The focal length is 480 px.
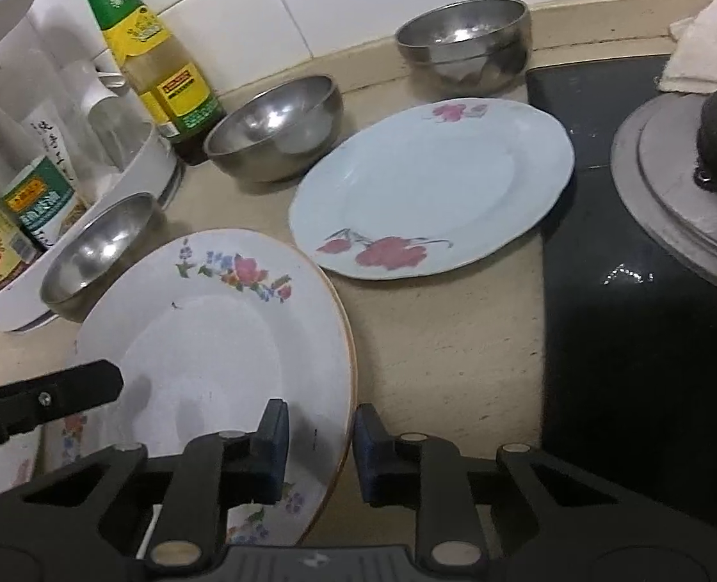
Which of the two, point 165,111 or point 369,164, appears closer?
point 369,164

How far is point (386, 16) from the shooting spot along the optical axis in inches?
15.67

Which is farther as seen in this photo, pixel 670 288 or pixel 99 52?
pixel 99 52

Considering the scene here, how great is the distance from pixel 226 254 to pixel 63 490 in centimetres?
14.0

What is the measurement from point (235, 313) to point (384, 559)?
14.9 centimetres

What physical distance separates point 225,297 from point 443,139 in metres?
0.188

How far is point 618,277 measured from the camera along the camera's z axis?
0.183m

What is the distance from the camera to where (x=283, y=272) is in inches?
7.05

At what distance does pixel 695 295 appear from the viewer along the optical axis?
0.159 meters

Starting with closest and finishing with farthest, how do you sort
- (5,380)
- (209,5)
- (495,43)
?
(495,43), (5,380), (209,5)

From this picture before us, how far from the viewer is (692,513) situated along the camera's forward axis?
110mm

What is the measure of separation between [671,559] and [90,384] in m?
0.187

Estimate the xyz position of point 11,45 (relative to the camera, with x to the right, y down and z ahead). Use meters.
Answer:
(-0.472, -0.351, 0.468)

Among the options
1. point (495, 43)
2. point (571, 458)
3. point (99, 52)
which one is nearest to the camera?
point (571, 458)

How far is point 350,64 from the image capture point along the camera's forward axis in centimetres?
43.3

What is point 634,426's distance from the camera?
13.9 cm

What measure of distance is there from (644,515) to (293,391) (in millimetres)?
119

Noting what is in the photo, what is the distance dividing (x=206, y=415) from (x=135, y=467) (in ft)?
0.339

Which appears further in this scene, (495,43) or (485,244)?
(495,43)

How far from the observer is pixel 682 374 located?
0.143 m

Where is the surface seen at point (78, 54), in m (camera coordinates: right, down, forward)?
(-0.348, -0.308, 0.476)

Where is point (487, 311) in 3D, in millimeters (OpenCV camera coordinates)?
(58, 9, 208)

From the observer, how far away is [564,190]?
0.233 meters
